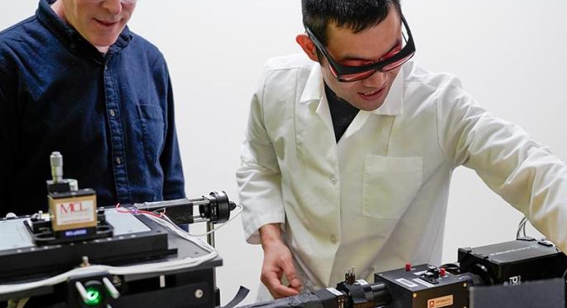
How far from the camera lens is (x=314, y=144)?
4.88 feet

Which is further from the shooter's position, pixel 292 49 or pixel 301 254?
pixel 292 49

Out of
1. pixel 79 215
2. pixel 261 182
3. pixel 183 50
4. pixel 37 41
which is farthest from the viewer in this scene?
pixel 183 50

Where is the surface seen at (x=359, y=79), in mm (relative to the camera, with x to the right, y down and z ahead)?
(166, -163, 1230)

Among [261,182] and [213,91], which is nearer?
[261,182]

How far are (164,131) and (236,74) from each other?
3.30ft

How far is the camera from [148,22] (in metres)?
2.36

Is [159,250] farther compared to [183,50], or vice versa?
[183,50]

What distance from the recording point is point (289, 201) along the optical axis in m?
1.56

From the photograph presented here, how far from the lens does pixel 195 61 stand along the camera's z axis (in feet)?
8.06

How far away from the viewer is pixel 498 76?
302cm

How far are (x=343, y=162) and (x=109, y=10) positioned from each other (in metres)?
0.68

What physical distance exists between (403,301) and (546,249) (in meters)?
0.40

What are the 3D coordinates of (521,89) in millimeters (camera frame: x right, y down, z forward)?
(1311, -356, 3079)

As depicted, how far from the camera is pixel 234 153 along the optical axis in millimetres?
2571

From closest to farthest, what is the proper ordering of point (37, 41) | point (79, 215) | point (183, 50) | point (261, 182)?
1. point (79, 215)
2. point (37, 41)
3. point (261, 182)
4. point (183, 50)

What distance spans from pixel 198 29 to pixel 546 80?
196cm

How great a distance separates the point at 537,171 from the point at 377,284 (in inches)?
16.9

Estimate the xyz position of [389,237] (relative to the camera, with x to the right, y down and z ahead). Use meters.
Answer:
(0.28, 0.22, 1.49)

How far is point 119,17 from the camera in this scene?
4.36 ft

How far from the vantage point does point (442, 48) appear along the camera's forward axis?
2.89 metres

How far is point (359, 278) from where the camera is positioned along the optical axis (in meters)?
1.48

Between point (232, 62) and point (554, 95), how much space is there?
187 centimetres
